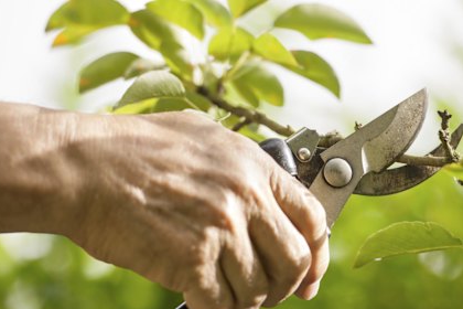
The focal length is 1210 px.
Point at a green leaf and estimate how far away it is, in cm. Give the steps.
Position in the image: (406, 241)
Edge pixels: (359, 249), (459, 238)
Span in pixels = sqrt((459 - 359)^2 + (249 - 238)^2) = 101 px
True span ≈ 4.9 cm
Distance = focal length * true span / span in pixels = 1210 * 4.9 / 101 = 58.7 cm
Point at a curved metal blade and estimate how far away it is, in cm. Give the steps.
Position in the image: (370, 150)
Edge pixels: (320, 201), (427, 95)
Span in pixels = sqrt((427 - 320)^2 + (201 - 95)^2) = 151 px
True span ≈ 8.1 cm
Distance = focal length * true span / span in pixels = 1210 * 8.1 / 151 = 64.9 cm
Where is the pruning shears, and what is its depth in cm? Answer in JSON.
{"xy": [327, 185], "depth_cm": 65.3}
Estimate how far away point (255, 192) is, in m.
0.578
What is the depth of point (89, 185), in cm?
55.7
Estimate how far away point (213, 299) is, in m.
0.577
